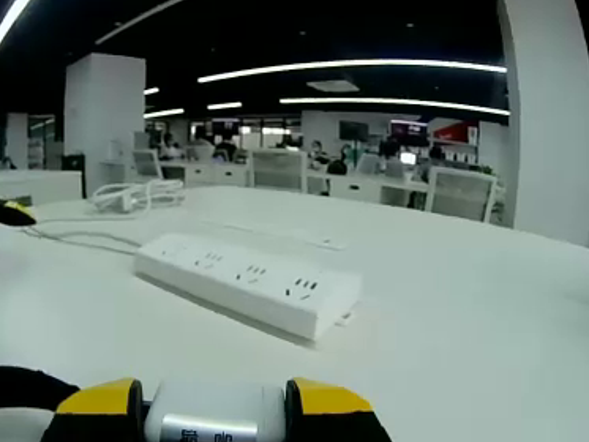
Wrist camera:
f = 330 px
depth difference (the spot at pixel (302, 183) farther than the spot at pixel (18, 295)) (inches) = 89.2
camera-to-spot at pixel (425, 247) distance (inches) = 21.7
lens-to-spot at pixel (469, 327) distance (inches) = 11.2
depth of the spot at pixel (57, 319) (inches) = 7.3
